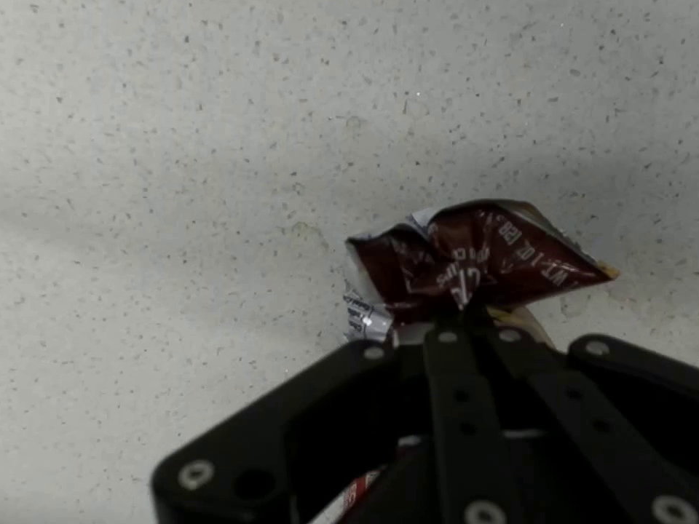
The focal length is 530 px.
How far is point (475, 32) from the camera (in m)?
0.219
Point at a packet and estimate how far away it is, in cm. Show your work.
Location: (482, 255)
Edge pixels: (470, 201), (490, 304)
Size in pixels = sqrt((490 - 470)**2 + (304 - 201)**2) = 105 px
Actual size ~ 3.0 cm
Depth = focal length * actual size / size in pixels = 530 * 3.0 / 105 = 15.1 cm
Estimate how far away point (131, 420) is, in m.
0.323
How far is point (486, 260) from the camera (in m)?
0.147
